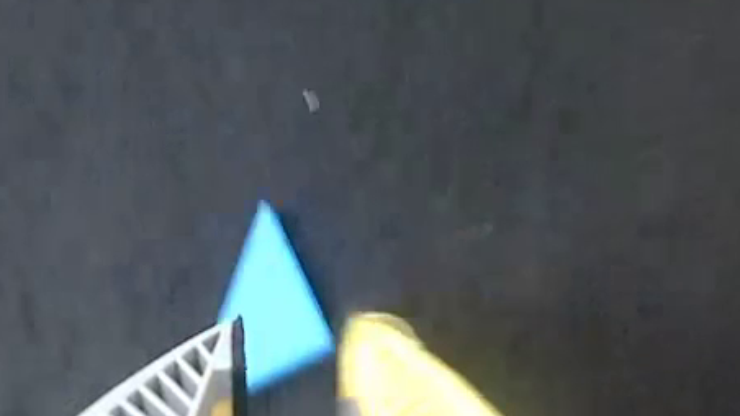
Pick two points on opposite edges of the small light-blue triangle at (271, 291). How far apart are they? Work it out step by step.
Physical size ~ 2.1 cm
Opposite edges: (219, 313), (307, 277)
Size in pixels = sqrt((307 - 219)**2 + (313 - 277)**2) = 95 px
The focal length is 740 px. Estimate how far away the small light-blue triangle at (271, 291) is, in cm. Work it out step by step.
Distance from the camera = focal length * physical size / size in pixels = 740 * 2.1 / 95 = 16.4 cm
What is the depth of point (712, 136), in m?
0.15
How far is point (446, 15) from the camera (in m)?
0.17
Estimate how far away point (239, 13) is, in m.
0.18
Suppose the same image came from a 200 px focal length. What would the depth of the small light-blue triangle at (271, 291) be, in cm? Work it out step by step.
Distance from the camera = focal length * physical size / size in pixels = 200 * 2.1 / 95 = 4.4 cm
